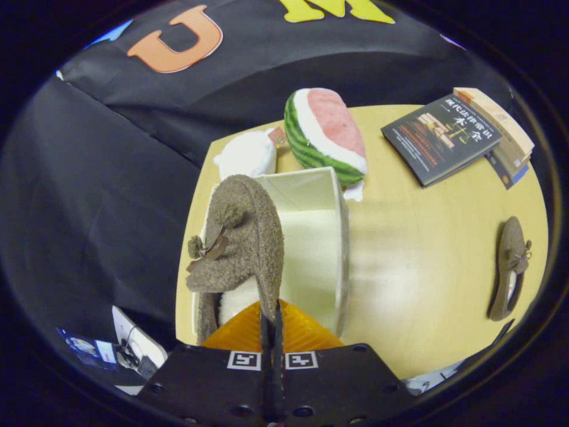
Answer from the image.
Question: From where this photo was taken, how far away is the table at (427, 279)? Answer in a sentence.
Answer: The camera is 0.251 meters from the table at (427, 279).

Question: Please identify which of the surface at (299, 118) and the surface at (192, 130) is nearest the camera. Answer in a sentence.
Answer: The closer one is the surface at (299, 118).

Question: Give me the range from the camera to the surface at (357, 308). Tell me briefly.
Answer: Approximately 0.285 meters.

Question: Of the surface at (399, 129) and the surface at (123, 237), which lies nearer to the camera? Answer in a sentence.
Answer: The surface at (399, 129) sits closer.

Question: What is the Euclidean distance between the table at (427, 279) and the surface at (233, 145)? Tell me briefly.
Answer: Around 0.509 meters, point to point.

